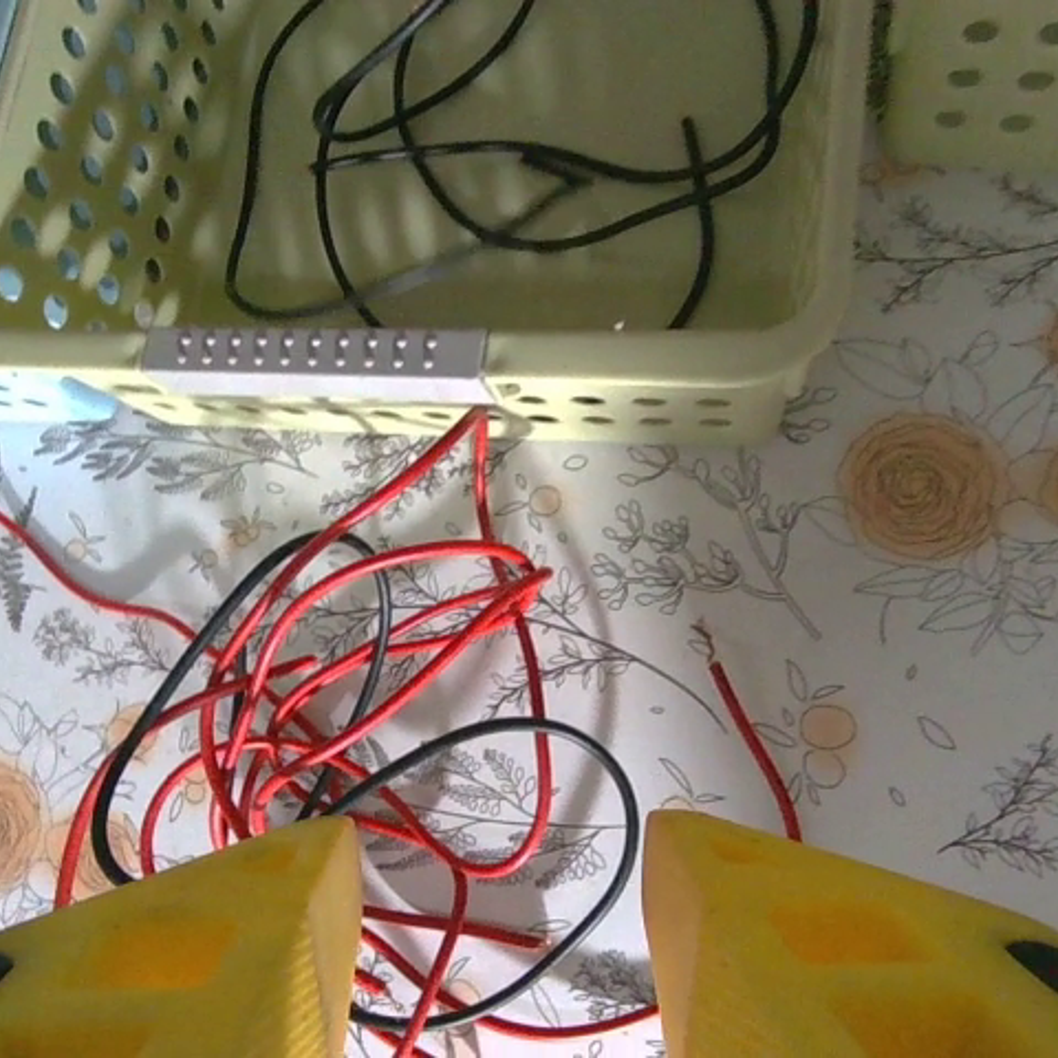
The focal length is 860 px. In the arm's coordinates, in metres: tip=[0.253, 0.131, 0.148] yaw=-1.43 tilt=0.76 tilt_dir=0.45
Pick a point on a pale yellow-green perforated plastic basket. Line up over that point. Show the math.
Pale yellow-green perforated plastic basket: at (1050, 87)
Going straight down, the gripper lands at: (648, 808)
Error right in the picture ≈ 0.107 m
Error up in the picture ≈ 0.156 m
Picture right, in the arm's axes = (cos(yaw), sin(yaw)) = (cos(-1.43), sin(-1.43)) = (0.140, -0.990)
Picture up, in the arm's axes = (-sin(yaw), cos(yaw)) = (0.990, 0.140)
Move = error right × picture right + error up × picture up = 0.107 × (0.140, -0.990) + 0.156 × (0.990, 0.140) = (0.169, -0.084) m
Goal = tip + move = (0.253, 0.131) + (0.169, -0.084) = (0.422, 0.047) m
Length of the move = √(0.169² + (-0.084)²) = 0.189 m
Lined up already (within 0.02 m)? 0.189 ≥ 0.02, so no
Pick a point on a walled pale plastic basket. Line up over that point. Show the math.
Walled pale plastic basket: at (84, 270)
Going straight down, the gripper lands at: (648, 808)
Error right in the picture ≈ -0.143 m
Error up in the picture ≈ 0.150 m
Picture right, in the arm's axes = (cos(yaw), sin(yaw)) = (cos(-1.43), sin(-1.43)) = (0.140, -0.990)
Picture up, in the arm's axes = (-sin(yaw), cos(yaw)) = (0.990, 0.140)
Move = error right × picture right + error up × picture up = -0.143 × (0.140, -0.990) + 0.150 × (0.990, 0.140) = (0.128, 0.163) m
Goal = tip + move = (0.253, 0.131) + (0.128, 0.163) = (0.381, 0.294) m
Length of the move = √(0.128² + 0.163²) = 0.207 m
Lined up already (within 0.02 m)? 0.207 ≥ 0.02, so no
